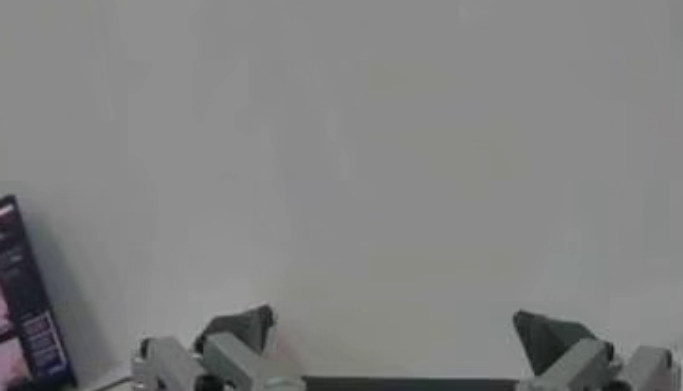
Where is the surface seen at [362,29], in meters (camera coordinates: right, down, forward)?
(0.023, -0.185, 0.681)

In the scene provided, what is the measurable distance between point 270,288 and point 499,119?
33.7cm

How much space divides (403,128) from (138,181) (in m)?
0.341

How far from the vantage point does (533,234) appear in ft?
2.190

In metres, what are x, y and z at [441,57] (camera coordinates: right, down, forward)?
(0.109, -0.150, 0.664)

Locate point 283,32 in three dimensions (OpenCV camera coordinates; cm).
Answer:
(-6.6, -18.6, 70.5)

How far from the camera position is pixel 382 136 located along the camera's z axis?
69.4 centimetres

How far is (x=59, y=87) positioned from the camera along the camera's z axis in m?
0.793

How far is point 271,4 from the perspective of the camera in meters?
0.704

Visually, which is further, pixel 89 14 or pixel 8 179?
pixel 8 179

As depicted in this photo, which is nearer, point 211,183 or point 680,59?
point 680,59

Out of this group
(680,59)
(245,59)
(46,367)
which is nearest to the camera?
(680,59)

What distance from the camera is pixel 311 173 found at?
0.722 m

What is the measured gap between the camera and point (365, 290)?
727mm

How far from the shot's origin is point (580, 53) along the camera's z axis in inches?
24.62

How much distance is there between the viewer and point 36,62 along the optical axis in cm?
79.7

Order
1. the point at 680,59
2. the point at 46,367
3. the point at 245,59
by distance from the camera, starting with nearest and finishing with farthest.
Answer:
the point at 680,59, the point at 245,59, the point at 46,367

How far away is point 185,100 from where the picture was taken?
750 millimetres

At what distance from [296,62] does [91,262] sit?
37.8 centimetres

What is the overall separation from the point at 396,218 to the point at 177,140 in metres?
0.283

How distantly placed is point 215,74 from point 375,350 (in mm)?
377

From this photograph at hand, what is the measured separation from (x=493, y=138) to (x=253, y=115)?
0.279 metres

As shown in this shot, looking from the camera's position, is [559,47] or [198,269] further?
[198,269]
